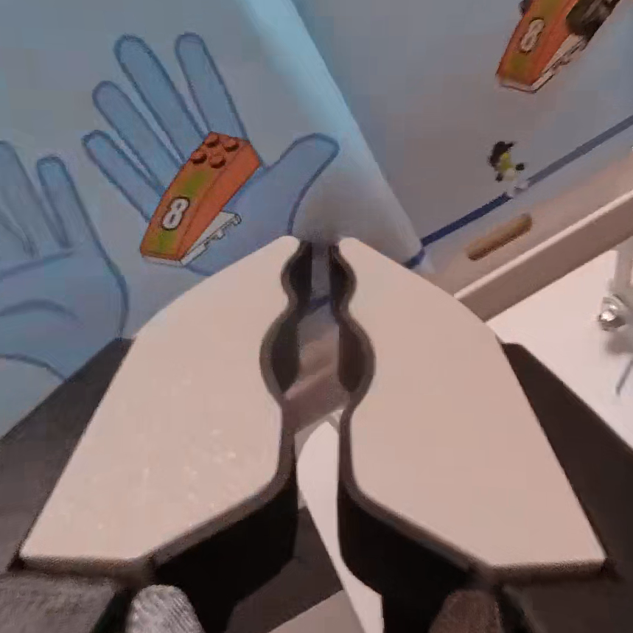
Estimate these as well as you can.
Input: Given point x=28, y=341 and point x=35, y=486, return the one closer to the camera.
Output: point x=35, y=486
Input: Given point x=527, y=321 and point x=84, y=340, return the one closer to the camera.
Output: point x=84, y=340
Input: Given point x=485, y=494 and point x=320, y=216, return the one closer to the camera.
Output: point x=485, y=494
Input: Point x=320, y=216 from point x=24, y=147, distance, in cm? Just the number.
Output: 6.6
Input: distance camera point x=24, y=147
(Unit: cm) Just the number.
Output: 12.8
